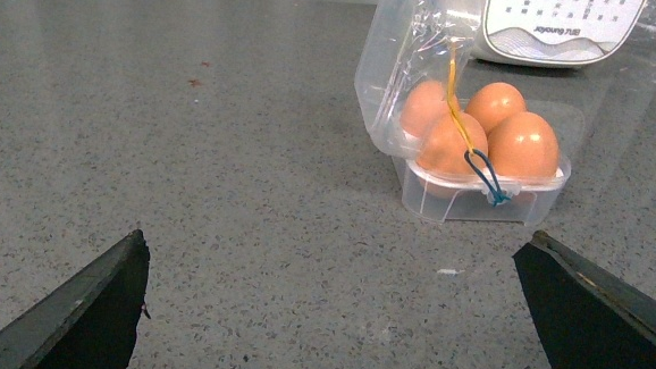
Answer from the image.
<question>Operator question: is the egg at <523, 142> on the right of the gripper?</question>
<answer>Yes.</answer>
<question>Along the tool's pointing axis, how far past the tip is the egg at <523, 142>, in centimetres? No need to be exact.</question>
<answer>15</answer>
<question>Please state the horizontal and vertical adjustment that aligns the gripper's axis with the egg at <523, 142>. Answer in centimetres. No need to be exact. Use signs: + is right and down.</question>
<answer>12, 6</answer>
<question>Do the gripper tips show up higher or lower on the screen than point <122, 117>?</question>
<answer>Lower.</answer>
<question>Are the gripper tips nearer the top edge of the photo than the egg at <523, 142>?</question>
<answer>No.</answer>
